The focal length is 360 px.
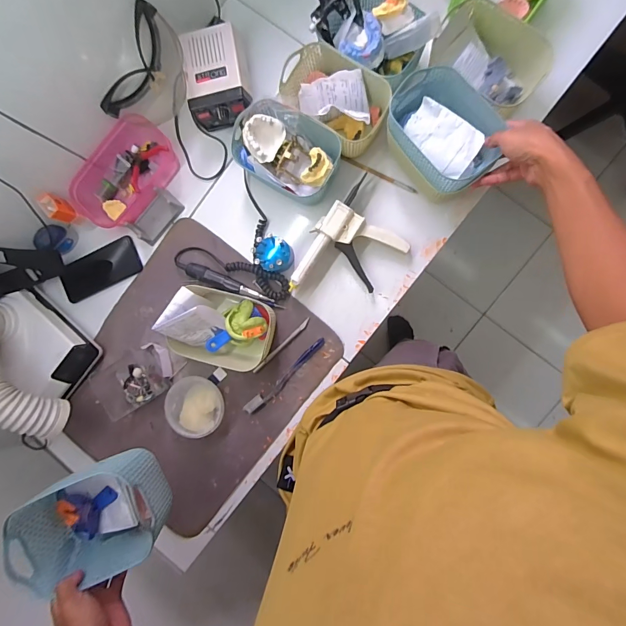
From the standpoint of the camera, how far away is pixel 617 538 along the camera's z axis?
171 mm

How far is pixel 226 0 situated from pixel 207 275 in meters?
0.51

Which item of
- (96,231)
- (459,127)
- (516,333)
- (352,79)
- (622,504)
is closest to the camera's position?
(622,504)

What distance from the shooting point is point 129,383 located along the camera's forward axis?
26.81 inches

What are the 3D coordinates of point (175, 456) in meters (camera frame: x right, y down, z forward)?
(-0.258, 0.268, 0.686)

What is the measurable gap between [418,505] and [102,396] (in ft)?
2.10

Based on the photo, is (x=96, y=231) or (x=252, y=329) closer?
(x=252, y=329)

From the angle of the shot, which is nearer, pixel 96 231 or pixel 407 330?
pixel 96 231

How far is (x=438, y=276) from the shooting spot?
1.40m

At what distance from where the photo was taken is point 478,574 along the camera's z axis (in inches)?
7.28

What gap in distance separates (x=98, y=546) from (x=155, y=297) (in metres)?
0.40

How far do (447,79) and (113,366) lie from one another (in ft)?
2.42

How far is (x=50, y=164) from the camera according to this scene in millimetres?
595

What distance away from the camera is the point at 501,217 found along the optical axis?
49.27 inches

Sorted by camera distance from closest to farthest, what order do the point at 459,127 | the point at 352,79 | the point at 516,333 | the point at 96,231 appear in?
the point at 459,127 < the point at 352,79 < the point at 96,231 < the point at 516,333

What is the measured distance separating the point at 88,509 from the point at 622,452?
1.863 ft

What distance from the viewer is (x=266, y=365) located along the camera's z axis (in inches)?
25.95

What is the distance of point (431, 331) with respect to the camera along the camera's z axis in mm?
1358

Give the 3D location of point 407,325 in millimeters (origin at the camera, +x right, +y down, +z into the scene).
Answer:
(359, 46, 1369)

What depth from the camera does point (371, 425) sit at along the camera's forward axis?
385mm

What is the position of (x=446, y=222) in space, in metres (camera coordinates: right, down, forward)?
(0.230, -0.155, 0.621)

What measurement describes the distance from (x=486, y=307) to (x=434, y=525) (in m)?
1.28

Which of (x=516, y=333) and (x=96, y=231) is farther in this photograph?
(x=516, y=333)
